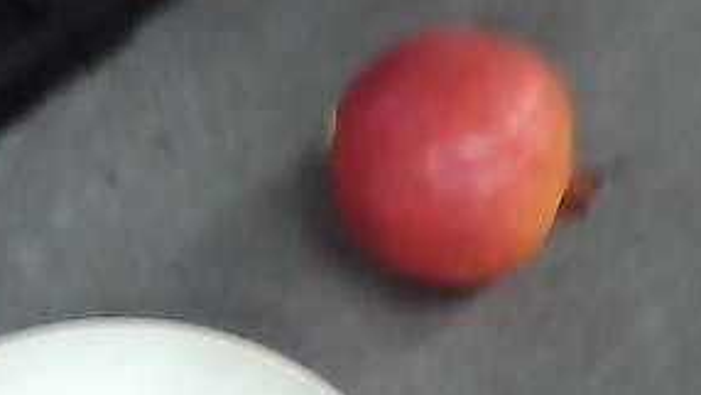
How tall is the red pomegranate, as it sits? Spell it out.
seven centimetres
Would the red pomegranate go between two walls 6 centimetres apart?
no
